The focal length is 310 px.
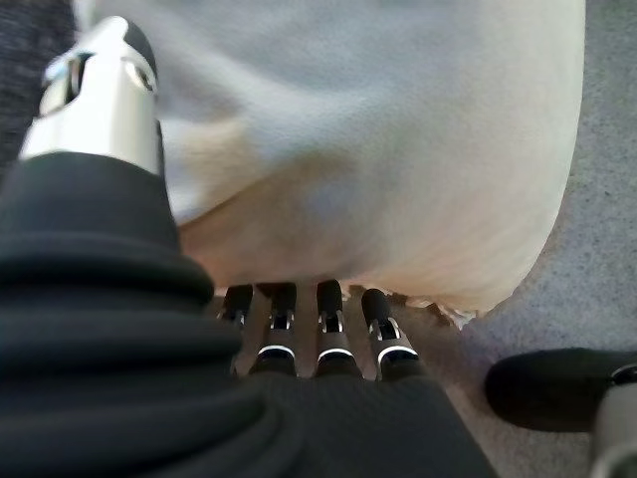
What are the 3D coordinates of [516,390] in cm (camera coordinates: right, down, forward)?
(18.7, 14.5, 26.9)

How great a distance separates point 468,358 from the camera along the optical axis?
0.981ft

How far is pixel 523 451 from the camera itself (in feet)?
0.91

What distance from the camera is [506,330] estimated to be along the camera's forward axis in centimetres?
29.6

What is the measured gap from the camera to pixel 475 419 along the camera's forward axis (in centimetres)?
29.1

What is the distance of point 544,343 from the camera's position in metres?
0.28

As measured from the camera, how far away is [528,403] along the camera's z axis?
263mm

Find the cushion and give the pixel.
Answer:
(398, 149)

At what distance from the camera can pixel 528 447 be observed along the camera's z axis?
275mm

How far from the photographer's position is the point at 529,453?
27.4cm

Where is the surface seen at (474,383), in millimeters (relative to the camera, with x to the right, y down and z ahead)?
(167, 153, 295)
